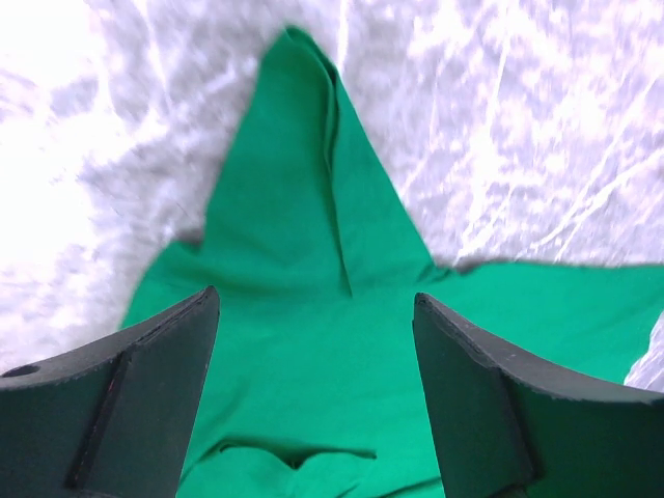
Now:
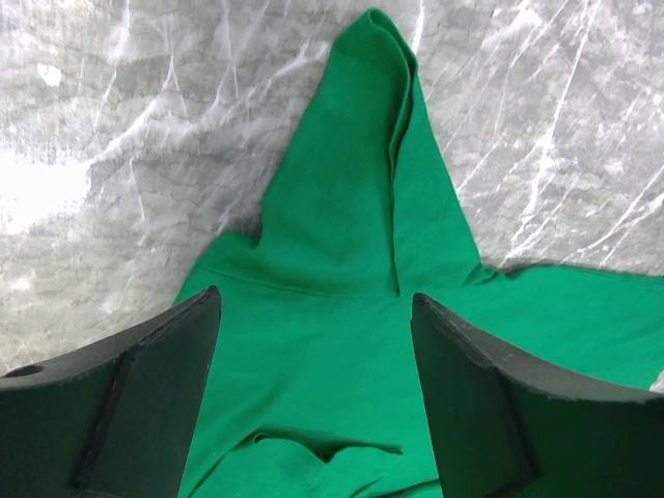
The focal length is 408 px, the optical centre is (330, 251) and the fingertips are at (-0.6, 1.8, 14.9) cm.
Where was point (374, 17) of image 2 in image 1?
[291, 34]
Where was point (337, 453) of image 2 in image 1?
[308, 460]
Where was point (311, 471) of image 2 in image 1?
[282, 480]
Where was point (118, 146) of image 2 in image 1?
[58, 165]
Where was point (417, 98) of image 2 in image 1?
[344, 106]
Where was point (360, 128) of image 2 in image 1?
[294, 136]
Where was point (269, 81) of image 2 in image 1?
[201, 97]
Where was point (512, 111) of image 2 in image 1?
[445, 115]
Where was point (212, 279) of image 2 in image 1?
[161, 289]
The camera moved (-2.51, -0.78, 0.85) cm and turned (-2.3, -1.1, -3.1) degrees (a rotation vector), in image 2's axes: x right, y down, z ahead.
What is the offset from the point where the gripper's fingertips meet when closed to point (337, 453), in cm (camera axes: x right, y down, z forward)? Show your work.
Same point in image 1: (308, 460)
Lens distortion: small
With the camera's turn undone = (308, 460) rotated by (2.3, 1.1, 3.1) degrees = (306, 438)
Shift in x = 306 - 337 = -31 px
Pixels from centre = 306 - 330 = -24 px
Depth = (focal length * move right - pixels from centre * move ahead) / shift = (408 * (-2.51) - (-24) * 0.85) / (-31) = (-1024.08 - (-20.4)) / (-31) = -1003.68 / (-31) = 32.4 cm
Right of the camera ~ 0.6 cm
Down from the camera ~ 16.3 cm
Offset = (right, down, depth) - fingertips = (0.6, 16.3, 32.4) - (-0.6, 1.8, 14.9) = (1.2, 14.5, 17.5) cm
Would the fingertips close on that exact spot? no
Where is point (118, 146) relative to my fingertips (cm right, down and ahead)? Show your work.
Same point in image 1: (58, 165)
Lens distortion: small
With the camera's turn undone = (58, 165) rotated by (2.3, 1.1, 3.1) degrees = (72, 135)
Shift in x = 72 - 118 = -46 px
Pixels from centre = 72 - 330 = -258 px
Depth = (focal length * move right - pixels from centre * move ahead) / shift = (408 * (-2.51) - (-258) * 0.85) / (-46) = (-1024.08 - (-219.3)) / (-46) = -804.78 / (-46) = 17.5 cm
Right of the camera = (x - centre x) * depth / focal length = (118 - 330) * 17.5 / 408 = -9.1 cm
Down from the camera = (y - centre y) * depth / focal length = (146 - 251) * 17.5 / 408 = -4.5 cm
Offset = (right, down, depth) - fingertips = (-9.1, -4.5, 17.5) - (-0.6, 1.8, 14.9) = (-8.5, -6.3, 2.6) cm
Would the fingertips close on that exact spot? no
